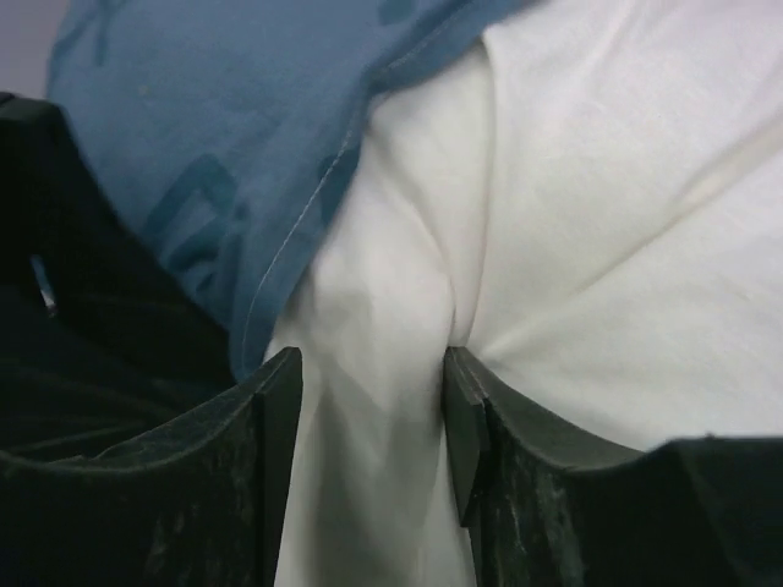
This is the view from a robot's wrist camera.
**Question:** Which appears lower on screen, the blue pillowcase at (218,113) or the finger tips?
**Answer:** The finger tips are lower in the shot.

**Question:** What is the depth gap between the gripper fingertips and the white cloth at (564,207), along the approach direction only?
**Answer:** 1.8 cm in the pointing direction.

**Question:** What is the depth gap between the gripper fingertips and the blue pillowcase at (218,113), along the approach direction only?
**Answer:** 7.4 cm in the pointing direction.

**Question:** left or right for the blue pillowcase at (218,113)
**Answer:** Left, as far as I can tell.

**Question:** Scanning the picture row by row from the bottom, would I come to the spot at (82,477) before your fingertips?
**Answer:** Yes.

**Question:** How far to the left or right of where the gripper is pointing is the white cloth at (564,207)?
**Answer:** 5.3 cm right, approximately.

